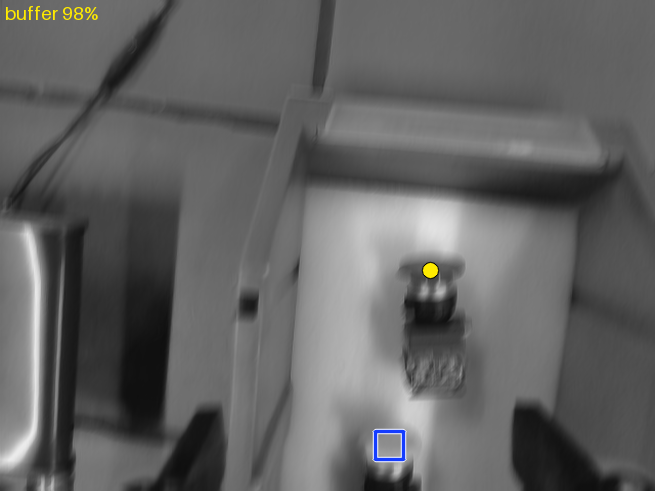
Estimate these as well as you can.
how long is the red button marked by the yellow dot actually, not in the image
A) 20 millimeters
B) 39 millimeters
B) 39 millimeters
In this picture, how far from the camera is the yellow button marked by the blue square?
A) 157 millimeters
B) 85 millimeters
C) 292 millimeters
C) 292 millimeters
